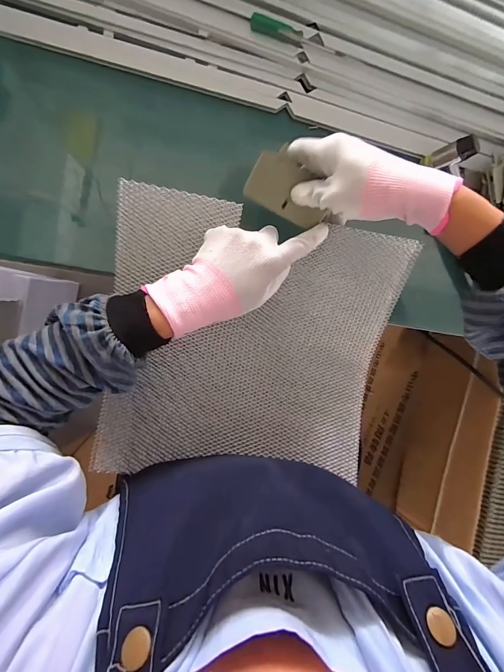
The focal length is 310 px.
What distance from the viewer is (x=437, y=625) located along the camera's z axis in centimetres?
18.3

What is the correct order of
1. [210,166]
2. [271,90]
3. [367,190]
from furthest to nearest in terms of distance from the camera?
[210,166] → [271,90] → [367,190]

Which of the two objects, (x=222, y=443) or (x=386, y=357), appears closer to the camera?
(x=222, y=443)

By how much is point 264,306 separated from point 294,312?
1.44 inches

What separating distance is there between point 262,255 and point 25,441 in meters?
0.244

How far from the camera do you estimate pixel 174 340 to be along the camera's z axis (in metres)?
0.375

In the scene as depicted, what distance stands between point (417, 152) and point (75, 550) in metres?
0.518

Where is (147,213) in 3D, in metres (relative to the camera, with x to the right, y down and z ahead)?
(-0.108, -0.128, 0.314)

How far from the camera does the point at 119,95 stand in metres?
0.360

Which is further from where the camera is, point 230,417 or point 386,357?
point 386,357

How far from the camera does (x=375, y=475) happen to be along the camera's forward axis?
27.78 inches

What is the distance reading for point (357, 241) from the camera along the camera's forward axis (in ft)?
1.078

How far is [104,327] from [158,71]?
0.979 ft

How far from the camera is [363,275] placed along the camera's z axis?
13.81 inches

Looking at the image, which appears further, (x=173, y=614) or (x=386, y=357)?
(x=386, y=357)

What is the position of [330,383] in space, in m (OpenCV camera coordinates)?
(0.104, 0.061, 0.410)

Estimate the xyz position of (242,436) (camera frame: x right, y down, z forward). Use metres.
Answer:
(-0.011, 0.123, 0.397)

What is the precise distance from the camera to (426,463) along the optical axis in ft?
1.790

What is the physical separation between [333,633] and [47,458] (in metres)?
0.222

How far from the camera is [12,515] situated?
0.209 metres

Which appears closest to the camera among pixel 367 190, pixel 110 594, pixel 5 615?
pixel 5 615

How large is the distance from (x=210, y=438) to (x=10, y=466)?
20.8 cm

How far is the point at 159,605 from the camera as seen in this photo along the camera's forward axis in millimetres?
186
